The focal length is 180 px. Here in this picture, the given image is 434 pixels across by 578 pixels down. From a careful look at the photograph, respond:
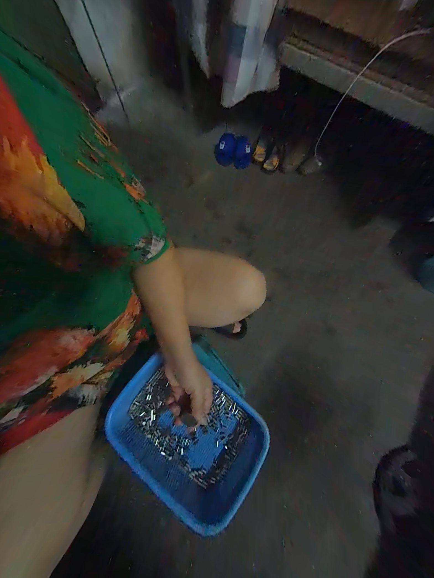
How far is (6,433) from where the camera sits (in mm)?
274

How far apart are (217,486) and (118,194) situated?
55.1 centimetres

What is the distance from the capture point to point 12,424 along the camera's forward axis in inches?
11.10

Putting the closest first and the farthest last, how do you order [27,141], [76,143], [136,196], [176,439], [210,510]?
[27,141] → [76,143] → [136,196] → [210,510] → [176,439]

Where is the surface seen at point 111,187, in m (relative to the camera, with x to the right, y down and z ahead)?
(-0.117, -0.113, 0.204)

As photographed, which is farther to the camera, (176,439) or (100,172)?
(176,439)

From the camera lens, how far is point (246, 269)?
1.163ft

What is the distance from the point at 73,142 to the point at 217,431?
0.523 metres

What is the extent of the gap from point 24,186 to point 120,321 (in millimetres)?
251

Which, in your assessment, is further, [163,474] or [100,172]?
[163,474]

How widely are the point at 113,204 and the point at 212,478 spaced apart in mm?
530

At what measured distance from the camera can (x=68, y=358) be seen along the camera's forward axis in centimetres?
28.0

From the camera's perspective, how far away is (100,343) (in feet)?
1.078

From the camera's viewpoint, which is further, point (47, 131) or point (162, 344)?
point (162, 344)

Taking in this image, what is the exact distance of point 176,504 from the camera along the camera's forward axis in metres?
0.322

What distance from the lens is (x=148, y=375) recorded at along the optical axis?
413mm

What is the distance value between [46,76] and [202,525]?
58.2cm

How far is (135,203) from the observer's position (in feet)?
0.764

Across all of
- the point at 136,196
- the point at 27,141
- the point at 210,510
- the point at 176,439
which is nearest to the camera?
the point at 27,141

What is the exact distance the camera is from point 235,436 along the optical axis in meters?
0.403

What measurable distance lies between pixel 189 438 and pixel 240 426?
113mm

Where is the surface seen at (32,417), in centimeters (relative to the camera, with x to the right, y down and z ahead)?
(-30.1, 20.9, 29.8)

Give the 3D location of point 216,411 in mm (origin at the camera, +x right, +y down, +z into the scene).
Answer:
(-2, 277, 415)
